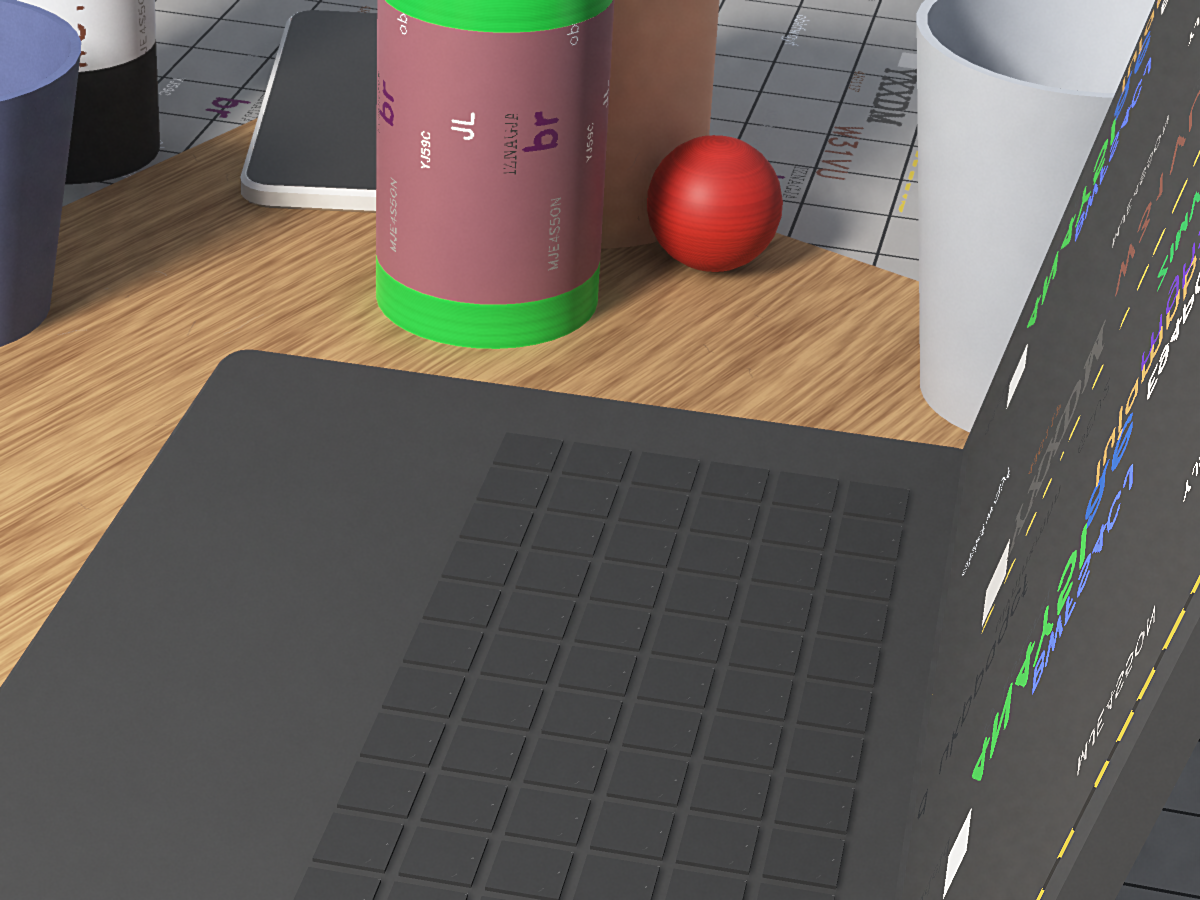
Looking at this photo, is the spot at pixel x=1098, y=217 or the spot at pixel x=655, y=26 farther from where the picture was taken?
The spot at pixel x=655, y=26.

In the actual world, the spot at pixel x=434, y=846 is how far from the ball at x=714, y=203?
It's about 301 millimeters.

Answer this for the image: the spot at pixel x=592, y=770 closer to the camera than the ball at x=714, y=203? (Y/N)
Y

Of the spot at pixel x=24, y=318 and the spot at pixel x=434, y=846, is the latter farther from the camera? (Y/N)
N

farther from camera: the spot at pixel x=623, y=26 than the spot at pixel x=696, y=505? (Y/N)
Y

